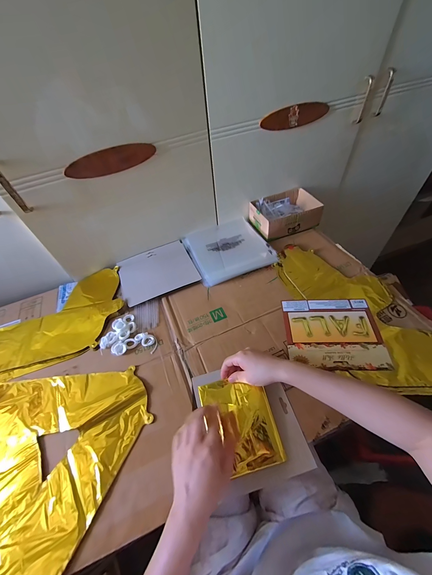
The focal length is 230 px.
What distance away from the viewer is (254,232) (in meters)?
0.722

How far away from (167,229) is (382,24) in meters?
0.698

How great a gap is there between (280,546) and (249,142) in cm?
87.0

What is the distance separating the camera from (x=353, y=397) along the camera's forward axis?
1.156 feet

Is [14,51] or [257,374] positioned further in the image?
[14,51]

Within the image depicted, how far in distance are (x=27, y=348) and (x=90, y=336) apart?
14.9 cm

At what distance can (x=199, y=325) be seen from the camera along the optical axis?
0.546m

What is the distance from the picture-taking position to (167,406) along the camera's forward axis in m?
0.441

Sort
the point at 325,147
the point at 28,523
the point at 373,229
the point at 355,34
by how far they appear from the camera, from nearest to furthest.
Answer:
the point at 28,523 < the point at 355,34 < the point at 325,147 < the point at 373,229

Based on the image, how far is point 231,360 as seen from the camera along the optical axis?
1.403ft

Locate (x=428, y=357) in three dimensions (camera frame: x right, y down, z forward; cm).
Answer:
(42.3, 14.0, 46.5)

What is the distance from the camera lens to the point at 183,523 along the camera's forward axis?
0.958 ft

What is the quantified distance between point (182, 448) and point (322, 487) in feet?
1.024

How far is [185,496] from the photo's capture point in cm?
30.8

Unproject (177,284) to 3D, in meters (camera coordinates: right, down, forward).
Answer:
(-0.104, -0.008, 0.628)

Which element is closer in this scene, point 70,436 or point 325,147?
point 70,436

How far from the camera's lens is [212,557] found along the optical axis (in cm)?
40.1

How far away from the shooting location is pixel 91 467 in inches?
15.22

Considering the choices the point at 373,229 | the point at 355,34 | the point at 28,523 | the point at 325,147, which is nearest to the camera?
the point at 28,523

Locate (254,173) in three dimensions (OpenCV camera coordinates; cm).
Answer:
(12.2, -36.3, 74.3)

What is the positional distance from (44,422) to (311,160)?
3.217 feet

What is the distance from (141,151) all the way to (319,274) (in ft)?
1.685

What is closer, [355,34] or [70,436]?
[70,436]
